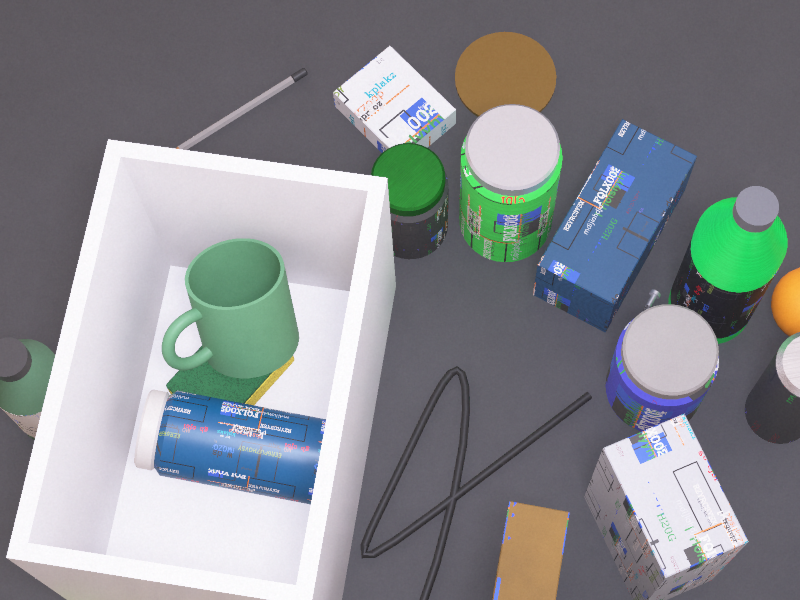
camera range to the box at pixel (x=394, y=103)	1.34 m
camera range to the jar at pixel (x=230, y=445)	1.18 m
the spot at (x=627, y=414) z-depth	1.24 m
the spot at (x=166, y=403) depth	1.19 m
